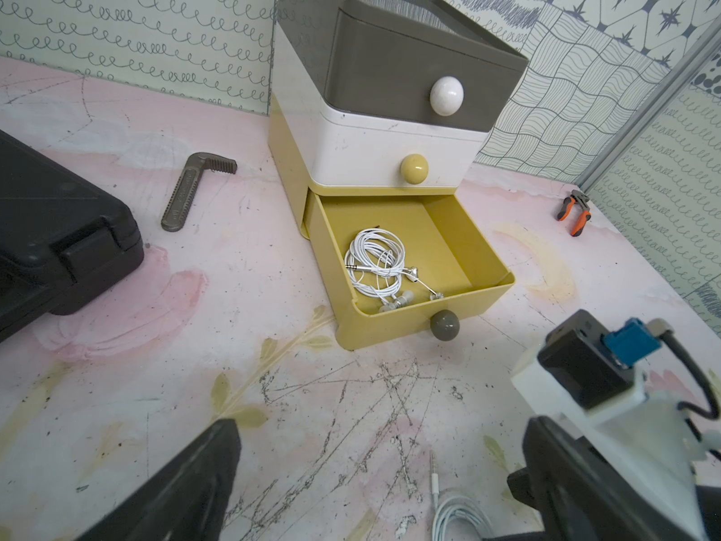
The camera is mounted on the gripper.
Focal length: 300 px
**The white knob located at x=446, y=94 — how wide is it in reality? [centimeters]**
2.8

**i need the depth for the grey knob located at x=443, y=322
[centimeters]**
29.2

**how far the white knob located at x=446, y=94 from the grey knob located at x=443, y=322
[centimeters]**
18.9

